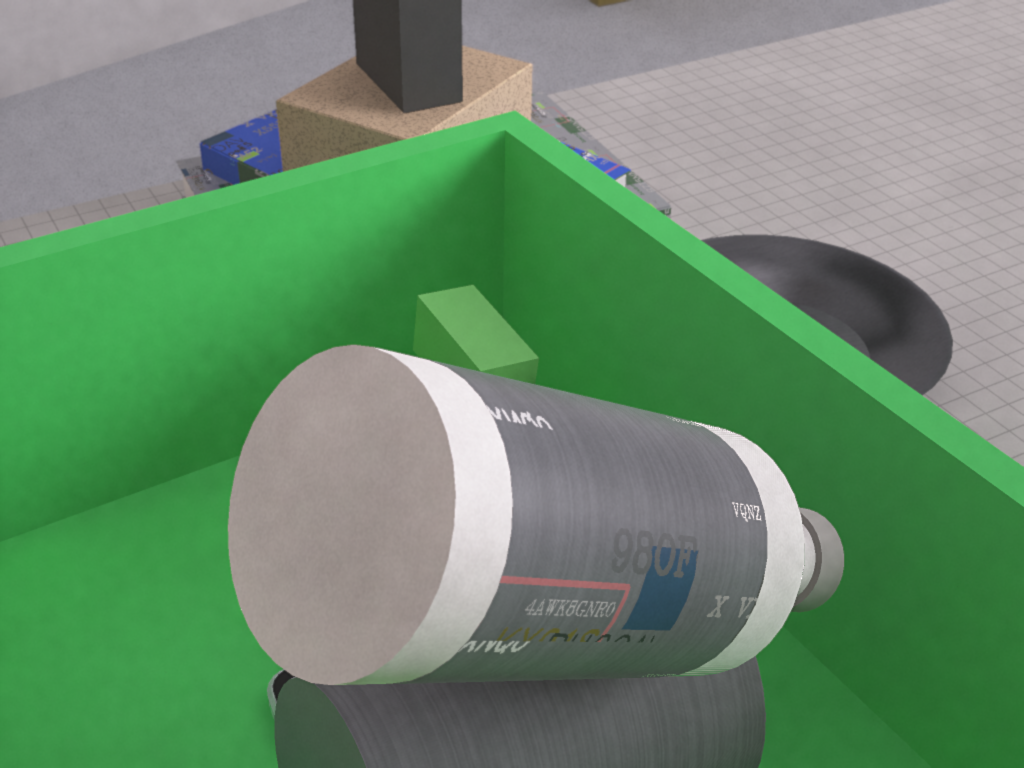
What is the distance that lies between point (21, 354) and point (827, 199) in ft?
1.493

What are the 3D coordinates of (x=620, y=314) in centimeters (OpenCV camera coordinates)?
(4.2, -2.7, 51.0)

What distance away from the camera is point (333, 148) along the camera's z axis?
0.644 metres

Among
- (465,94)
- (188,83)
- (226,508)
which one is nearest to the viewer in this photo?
(226,508)

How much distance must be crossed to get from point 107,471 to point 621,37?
293.5cm

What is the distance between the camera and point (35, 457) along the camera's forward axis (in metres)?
0.500

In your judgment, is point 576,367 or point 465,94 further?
point 465,94

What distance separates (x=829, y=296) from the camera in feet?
2.129

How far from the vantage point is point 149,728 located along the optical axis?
442 mm

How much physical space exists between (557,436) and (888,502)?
18.8cm

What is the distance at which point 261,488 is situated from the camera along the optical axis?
265 millimetres

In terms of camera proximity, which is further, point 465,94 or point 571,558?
point 465,94

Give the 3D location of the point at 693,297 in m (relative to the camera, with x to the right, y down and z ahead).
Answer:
(0.064, -0.031, 0.465)

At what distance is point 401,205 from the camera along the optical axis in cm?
53.2

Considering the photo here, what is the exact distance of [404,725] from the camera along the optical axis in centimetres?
32.4

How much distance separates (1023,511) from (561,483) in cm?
17.2

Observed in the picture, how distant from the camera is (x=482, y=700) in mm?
333
